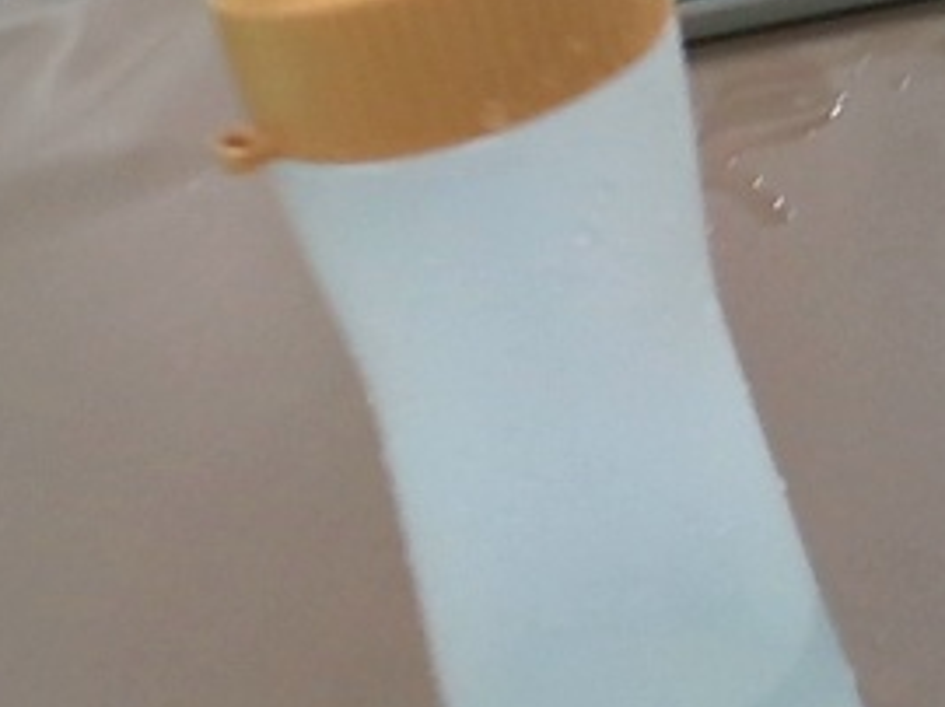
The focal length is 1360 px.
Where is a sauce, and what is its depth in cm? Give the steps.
Pixel: (561, 376)
Edges: (319, 288), (701, 186)
Size in the image = sqrt((701 - 319)**2 + (288 - 186)**2) = 395 px
Real size ~ 4.8 cm
Depth = focal length * real size / size in the image = 1360 * 4.8 / 395 = 16.5 cm
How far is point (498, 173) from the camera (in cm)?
14.7
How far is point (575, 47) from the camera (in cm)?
14.2
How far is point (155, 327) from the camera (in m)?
0.46
